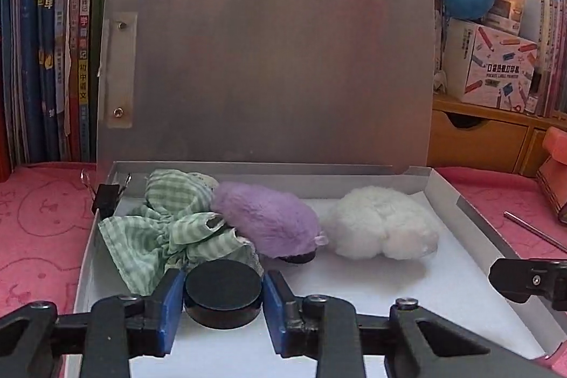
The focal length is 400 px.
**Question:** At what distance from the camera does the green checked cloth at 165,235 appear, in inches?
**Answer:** The camera is 9 in from the green checked cloth at 165,235.

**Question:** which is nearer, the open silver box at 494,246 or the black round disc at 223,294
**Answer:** It's the black round disc.

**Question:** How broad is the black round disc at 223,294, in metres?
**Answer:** 0.03 m, roughly.

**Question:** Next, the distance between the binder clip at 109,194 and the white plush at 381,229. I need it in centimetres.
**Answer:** Best guess: 19 cm.

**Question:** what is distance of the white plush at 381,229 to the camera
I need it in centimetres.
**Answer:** Close to 26 cm.

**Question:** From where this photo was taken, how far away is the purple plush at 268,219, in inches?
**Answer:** It's roughly 9 in from the lens.

